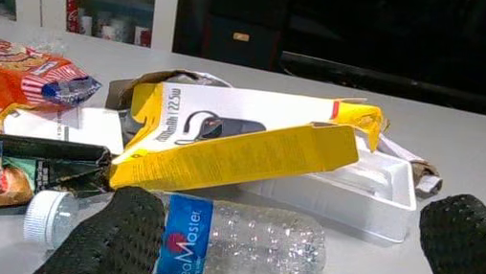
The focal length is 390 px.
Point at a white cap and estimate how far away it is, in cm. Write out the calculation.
Location: (43, 209)
Edge pixels: (39, 241), (54, 191)
Size in pixels = √((54 - 39)² + (241 - 191)²) = 52 px
True size ≈ 2.6 cm
Distance from the camera = focal length × true size / size in pixels = 390 × 2.6 / 52 = 19.5 cm
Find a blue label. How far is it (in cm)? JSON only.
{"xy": [186, 235], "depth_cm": 19.5}
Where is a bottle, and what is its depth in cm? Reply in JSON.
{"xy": [239, 252], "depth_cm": 21.4}
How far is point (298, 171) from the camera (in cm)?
24.3
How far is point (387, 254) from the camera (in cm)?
29.3
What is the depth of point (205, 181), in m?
0.262
